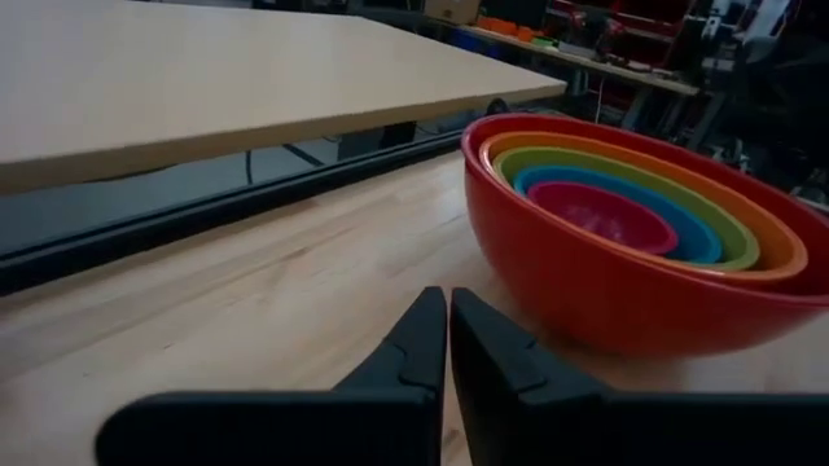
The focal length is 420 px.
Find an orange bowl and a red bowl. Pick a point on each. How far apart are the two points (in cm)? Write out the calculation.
Orange bowl: pixel (784, 256), depth ≈ 26.4 cm
Red bowl: pixel (600, 211), depth ≈ 36.9 cm
Offset across the image ≈ 8.0 cm
Depth offset = 36.9 - 26.4 = 10.5 cm
Total distance = √(offset across the image² + depth offset²) = √(8.0² + 10.5²) = 13.2 cm
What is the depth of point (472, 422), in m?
0.086
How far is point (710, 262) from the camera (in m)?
0.290
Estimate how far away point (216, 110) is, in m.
0.449
